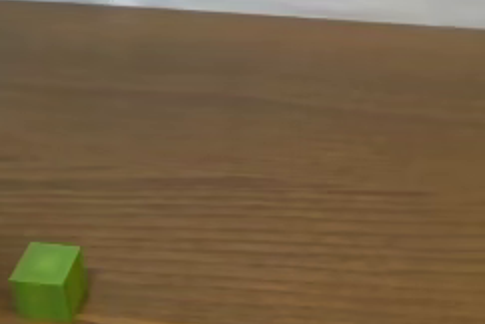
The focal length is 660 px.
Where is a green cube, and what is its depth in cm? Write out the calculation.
Location: (48, 279)
Endpoints: (10, 282), (84, 282)
Apparent size = 84 - 10 = 74 px
Actual size ≈ 3.4 cm
Distance from the camera = focal length × actual size / apparent size = 660 × 3.4 / 74 = 30.3 cm
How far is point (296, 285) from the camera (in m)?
0.34
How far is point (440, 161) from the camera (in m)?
0.44
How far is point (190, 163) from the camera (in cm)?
43.4
